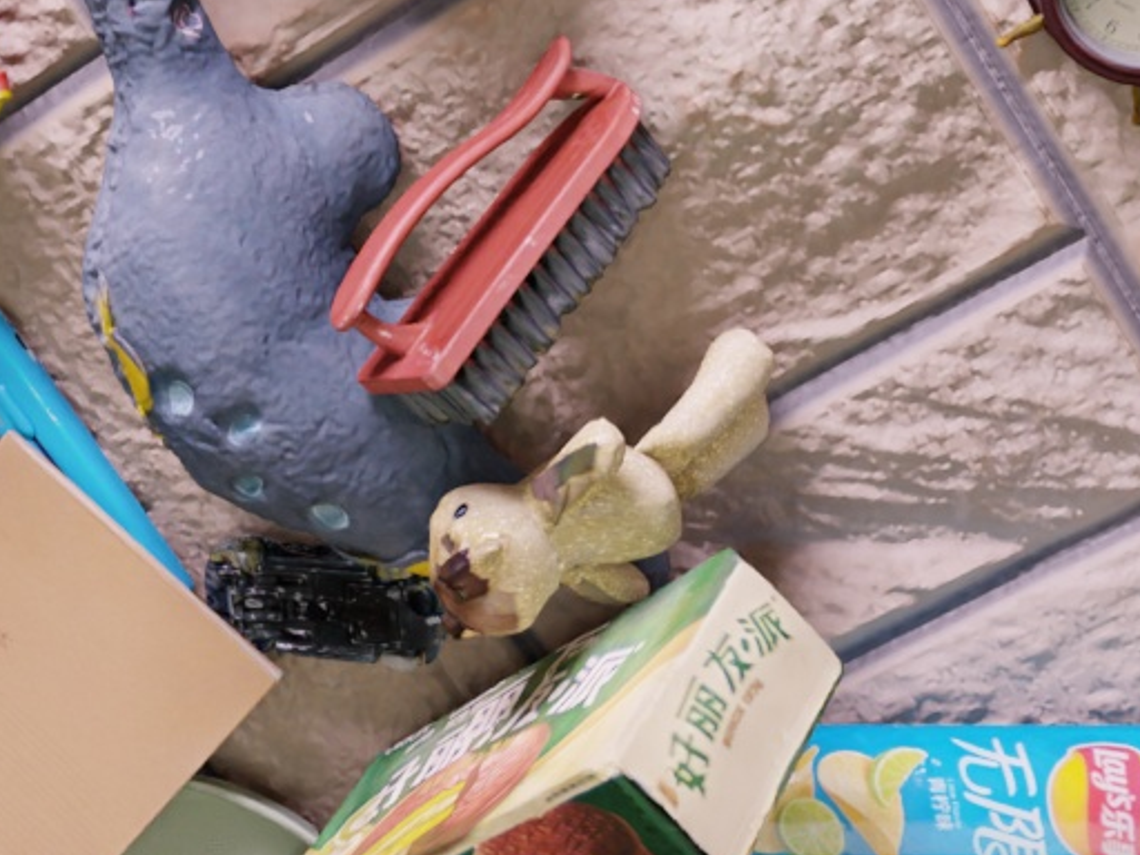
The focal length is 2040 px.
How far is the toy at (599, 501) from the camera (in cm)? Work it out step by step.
Opposite edges: (440, 604), (769, 412)
Actual size parallel to the image plane: about 13.9 cm
Size in the image = sqrt((769 - 440)^2 + (604 - 412)^2) = 381 px
Distance from the camera = focal length * actual size / size in the image = 2040 * 13.9 / 381 = 74.4 cm
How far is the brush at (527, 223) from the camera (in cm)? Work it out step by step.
Opposite edges: (618, 79), (380, 395)
Actual size parallel to the image plane: about 14.1 cm
Size in the image = sqrt((618 - 380)^2 + (395 - 79)^2) = 396 px
Distance from the camera = focal length * actual size / size in the image = 2040 * 14.1 / 396 = 72.6 cm
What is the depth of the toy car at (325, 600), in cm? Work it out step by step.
Opposite edges: (203, 587), (443, 618)
Actual size parallel to the image plane: about 9.8 cm
Size in the image = sqrt((443 - 203)^2 + (618 - 587)^2) = 242 px
Distance from the camera = focal length * actual size / size in the image = 2040 * 9.8 / 242 = 82.6 cm
